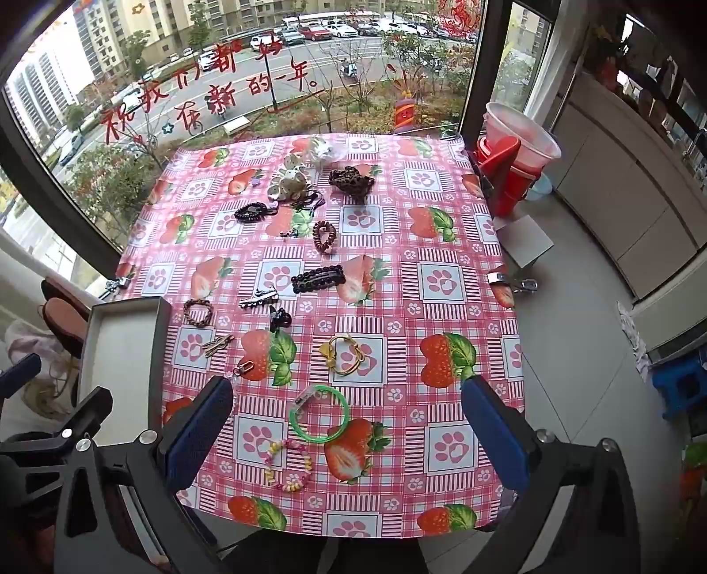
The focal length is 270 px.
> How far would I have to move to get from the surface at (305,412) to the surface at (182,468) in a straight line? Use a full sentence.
As the crow flies, the surface at (305,412) to the surface at (182,468) is 0.286 meters.
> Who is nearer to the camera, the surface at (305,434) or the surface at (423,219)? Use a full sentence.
The nearer to the camera, of the surface at (305,434) and the surface at (423,219), is the surface at (305,434).
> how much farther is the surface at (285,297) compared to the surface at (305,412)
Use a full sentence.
The distance from the camera to the surface at (285,297) minus the distance to the surface at (305,412) comes out to 0.071 meters.
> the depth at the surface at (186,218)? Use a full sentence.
The camera sees the surface at (186,218) at a depth of 0.493 meters.
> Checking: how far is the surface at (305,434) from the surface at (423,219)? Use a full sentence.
The estimated distance from the surface at (423,219) to the surface at (305,434) is 0.397 meters.
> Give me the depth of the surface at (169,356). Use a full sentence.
The z-distance from the camera to the surface at (169,356) is 0.366 meters.
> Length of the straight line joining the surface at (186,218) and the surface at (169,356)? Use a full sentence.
The estimated distance from the surface at (169,356) to the surface at (186,218) is 0.302 meters.
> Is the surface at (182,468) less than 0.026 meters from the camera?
no
